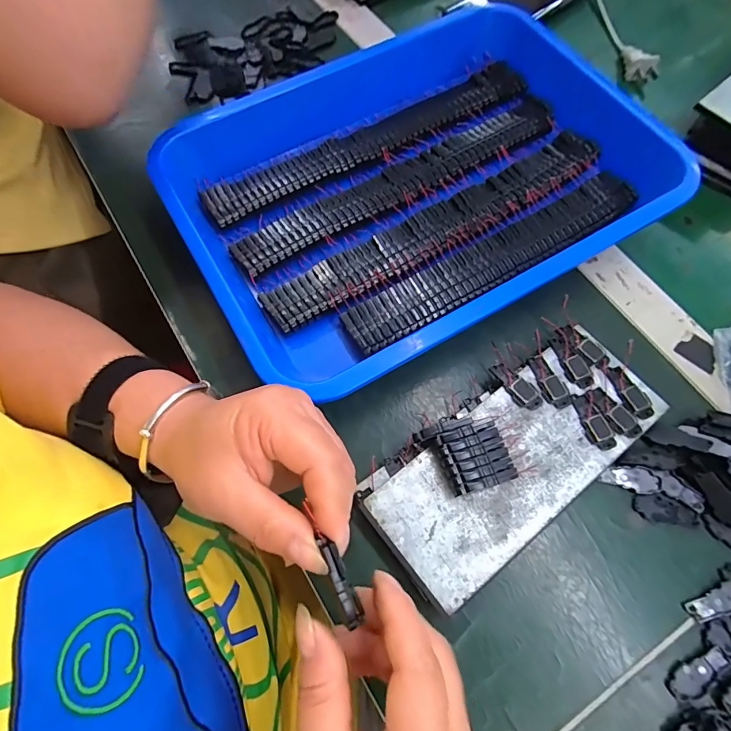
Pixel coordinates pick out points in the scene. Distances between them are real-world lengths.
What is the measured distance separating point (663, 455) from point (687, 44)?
0.46m

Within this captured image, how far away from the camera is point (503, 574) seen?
259 millimetres

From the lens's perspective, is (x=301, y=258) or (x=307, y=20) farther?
(x=307, y=20)

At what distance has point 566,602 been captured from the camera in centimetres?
25.2

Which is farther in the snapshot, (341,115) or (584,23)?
(584,23)

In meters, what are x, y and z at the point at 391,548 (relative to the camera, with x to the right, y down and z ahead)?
(0.016, 0.110, 0.251)

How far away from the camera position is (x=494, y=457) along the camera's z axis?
10.19 inches

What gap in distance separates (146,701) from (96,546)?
70mm

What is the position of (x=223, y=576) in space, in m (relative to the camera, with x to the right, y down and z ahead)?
(-0.089, 0.132, 0.259)

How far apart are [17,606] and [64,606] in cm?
1.6

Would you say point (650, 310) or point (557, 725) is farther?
point (650, 310)

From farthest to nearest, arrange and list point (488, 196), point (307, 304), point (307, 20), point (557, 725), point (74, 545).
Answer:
point (307, 20), point (488, 196), point (307, 304), point (557, 725), point (74, 545)

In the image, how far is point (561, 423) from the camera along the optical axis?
0.28 meters

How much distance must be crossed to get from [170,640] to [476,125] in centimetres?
43.9

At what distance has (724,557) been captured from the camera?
0.26 metres

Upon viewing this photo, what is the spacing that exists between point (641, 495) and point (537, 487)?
0.244 feet

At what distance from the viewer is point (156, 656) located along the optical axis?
189 millimetres

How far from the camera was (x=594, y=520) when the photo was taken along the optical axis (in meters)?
0.27

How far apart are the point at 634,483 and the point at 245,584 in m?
0.26

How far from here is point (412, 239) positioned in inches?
13.09

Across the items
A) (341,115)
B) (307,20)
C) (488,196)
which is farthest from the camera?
(307,20)

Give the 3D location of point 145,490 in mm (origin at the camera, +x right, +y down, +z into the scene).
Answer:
(-134, 77, 255)

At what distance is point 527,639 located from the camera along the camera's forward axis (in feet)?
0.80
